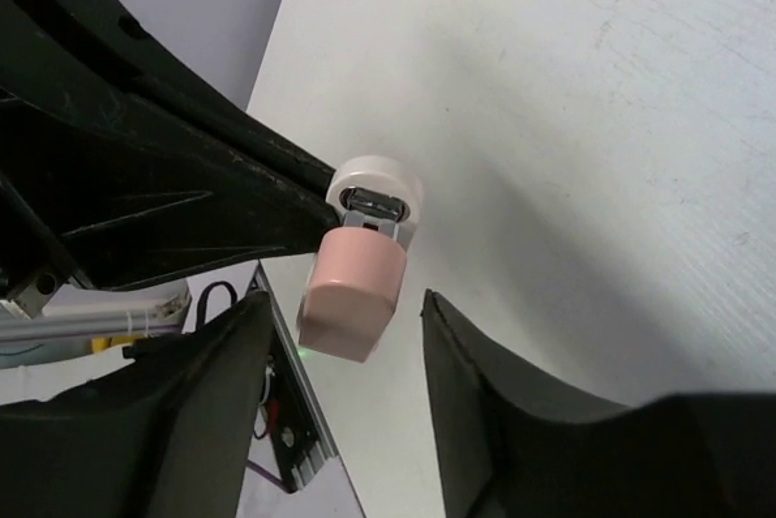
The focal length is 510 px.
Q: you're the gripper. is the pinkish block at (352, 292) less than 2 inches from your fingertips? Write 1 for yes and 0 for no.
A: 1
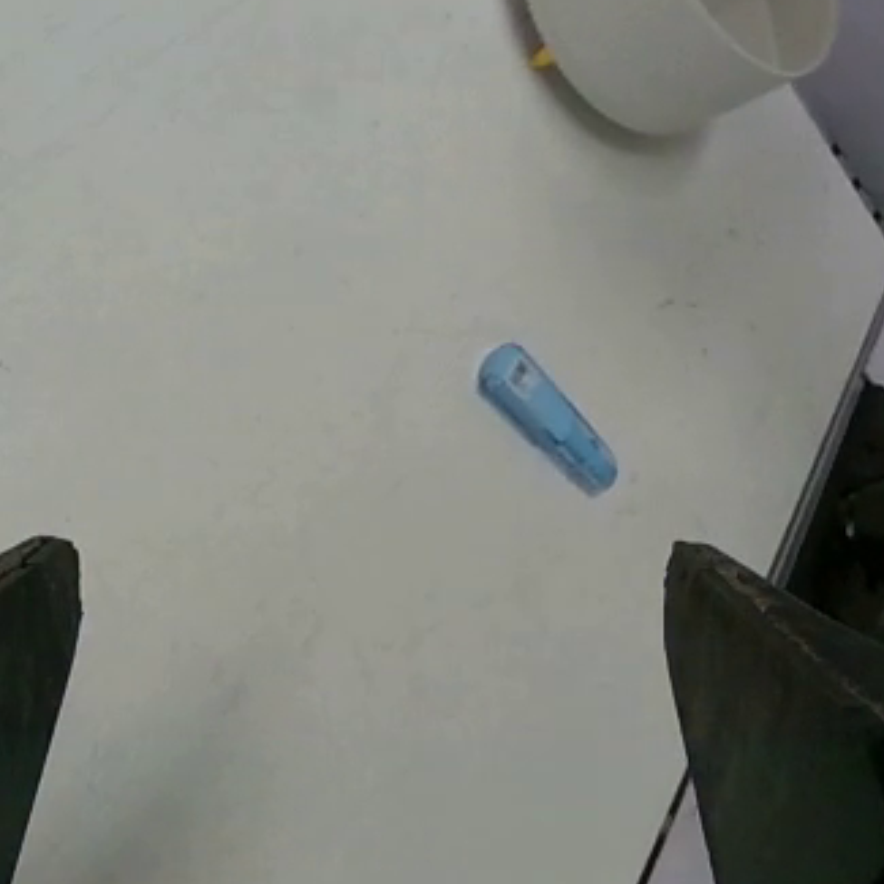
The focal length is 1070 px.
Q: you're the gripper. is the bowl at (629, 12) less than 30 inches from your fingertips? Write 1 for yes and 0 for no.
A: 1
